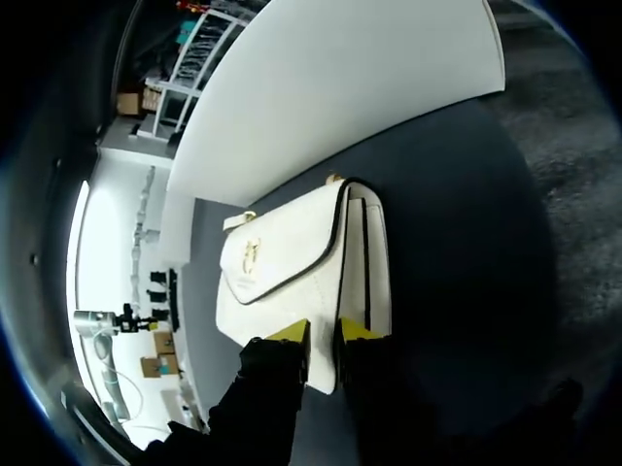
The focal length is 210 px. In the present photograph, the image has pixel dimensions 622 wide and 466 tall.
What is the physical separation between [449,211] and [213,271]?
19.40 inches

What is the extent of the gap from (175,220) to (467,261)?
2.971ft

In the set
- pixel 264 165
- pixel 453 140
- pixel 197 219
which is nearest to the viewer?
pixel 453 140

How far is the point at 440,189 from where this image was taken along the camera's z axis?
0.13 metres

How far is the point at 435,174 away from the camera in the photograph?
12.9cm

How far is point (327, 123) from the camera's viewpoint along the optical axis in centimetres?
16.0

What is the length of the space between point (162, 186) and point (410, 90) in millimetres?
3665

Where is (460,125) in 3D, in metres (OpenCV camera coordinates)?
(0.106, -0.089, 0.113)

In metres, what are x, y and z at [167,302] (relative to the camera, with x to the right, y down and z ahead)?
(-1.644, 0.651, 1.689)

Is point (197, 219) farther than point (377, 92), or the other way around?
point (197, 219)

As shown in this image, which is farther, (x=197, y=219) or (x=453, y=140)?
(x=197, y=219)

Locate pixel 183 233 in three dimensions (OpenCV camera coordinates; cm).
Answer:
(-56.3, -3.3, 70.6)

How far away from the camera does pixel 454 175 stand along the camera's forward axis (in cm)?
11.8

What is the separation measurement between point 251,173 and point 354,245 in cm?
17.4

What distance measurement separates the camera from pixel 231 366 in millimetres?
345

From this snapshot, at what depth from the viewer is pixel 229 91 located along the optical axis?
0.363ft

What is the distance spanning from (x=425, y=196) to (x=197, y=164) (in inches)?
9.31

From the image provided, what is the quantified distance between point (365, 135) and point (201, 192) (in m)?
0.25

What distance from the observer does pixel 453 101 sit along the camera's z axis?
0.12m

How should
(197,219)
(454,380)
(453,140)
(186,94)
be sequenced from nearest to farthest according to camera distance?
(454,380)
(453,140)
(197,219)
(186,94)

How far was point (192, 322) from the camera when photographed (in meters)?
0.64

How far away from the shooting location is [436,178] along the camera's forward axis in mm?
128

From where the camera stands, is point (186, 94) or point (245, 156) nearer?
point (245, 156)
